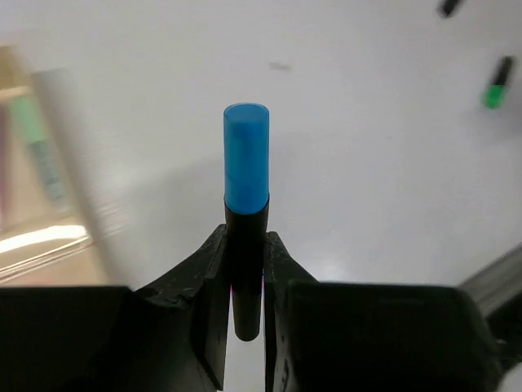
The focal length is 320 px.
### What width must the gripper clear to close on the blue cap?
0.014 m

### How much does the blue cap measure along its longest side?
0.035 m

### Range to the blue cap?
0.097 m

